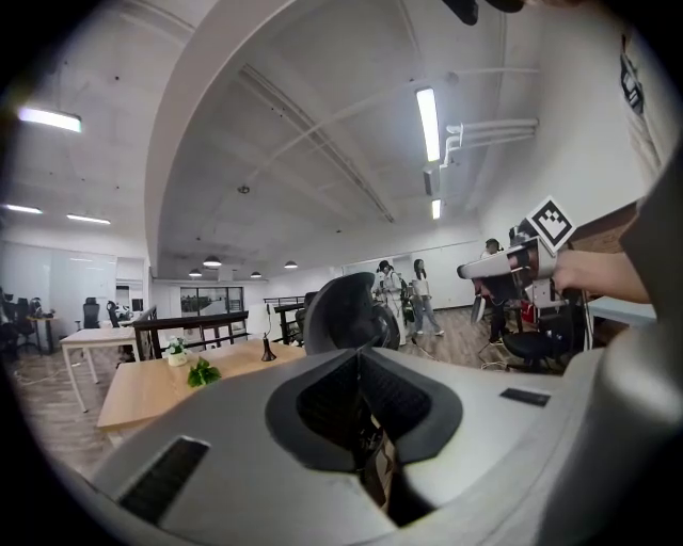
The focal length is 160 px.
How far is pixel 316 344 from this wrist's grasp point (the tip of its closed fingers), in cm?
17.8

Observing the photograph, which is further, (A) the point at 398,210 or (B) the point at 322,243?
(B) the point at 322,243

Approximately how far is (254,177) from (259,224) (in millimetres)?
1952

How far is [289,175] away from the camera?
2.75m

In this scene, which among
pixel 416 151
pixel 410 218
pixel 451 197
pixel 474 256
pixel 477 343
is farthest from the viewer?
pixel 410 218

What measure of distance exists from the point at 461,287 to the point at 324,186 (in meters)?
4.79

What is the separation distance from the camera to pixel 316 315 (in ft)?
0.89

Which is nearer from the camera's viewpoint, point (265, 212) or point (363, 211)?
point (265, 212)

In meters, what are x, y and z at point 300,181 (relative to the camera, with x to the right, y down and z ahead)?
(-1.032, -1.810, 3.006)

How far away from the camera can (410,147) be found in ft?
7.29

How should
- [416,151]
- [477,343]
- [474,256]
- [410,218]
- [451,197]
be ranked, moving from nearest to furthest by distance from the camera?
[477,343] < [416,151] < [451,197] < [474,256] < [410,218]

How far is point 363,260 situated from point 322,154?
3.51 m

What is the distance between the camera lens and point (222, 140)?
1576 millimetres

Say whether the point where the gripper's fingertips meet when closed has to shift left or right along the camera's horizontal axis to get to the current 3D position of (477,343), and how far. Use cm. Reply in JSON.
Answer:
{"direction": "right", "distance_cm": 194.7}

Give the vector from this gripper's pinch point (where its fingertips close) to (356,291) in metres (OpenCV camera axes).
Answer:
(0.006, -0.006, 0.225)

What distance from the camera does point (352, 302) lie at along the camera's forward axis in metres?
0.33

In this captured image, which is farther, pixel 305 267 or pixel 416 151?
pixel 305 267

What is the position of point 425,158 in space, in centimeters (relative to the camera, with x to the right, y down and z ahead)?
(137.6, -204.1, 245.2)

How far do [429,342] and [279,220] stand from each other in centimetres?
473.0

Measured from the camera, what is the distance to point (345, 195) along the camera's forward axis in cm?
377.7

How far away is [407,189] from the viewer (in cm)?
348.3

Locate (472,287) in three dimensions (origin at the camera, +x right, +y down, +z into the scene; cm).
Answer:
(372.7, 56.5, 421.7)

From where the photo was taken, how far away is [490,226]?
333.7 centimetres

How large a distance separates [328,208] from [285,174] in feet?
5.16

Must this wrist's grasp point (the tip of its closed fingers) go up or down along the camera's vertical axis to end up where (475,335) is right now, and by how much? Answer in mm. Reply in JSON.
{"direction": "down", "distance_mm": 1110}

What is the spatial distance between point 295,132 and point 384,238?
4.16 m

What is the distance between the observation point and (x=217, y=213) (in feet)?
10.59
